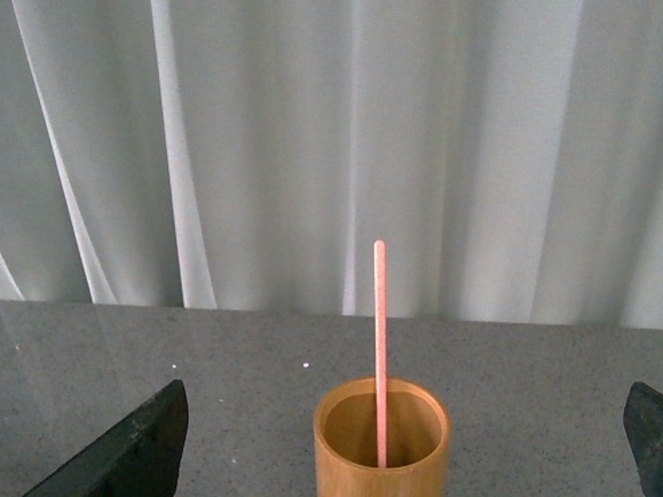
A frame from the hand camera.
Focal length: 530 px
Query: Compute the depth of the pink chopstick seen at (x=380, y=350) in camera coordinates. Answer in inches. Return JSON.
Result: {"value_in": 13}
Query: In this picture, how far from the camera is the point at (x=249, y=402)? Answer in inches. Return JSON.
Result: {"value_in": 20}
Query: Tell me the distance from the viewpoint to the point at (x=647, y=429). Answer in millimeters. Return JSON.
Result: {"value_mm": 89}
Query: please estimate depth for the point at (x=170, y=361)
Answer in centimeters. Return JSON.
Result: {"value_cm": 58}
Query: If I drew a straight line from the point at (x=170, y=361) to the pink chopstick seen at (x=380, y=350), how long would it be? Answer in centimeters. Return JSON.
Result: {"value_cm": 32}
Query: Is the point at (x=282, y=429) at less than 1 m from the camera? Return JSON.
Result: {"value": true}
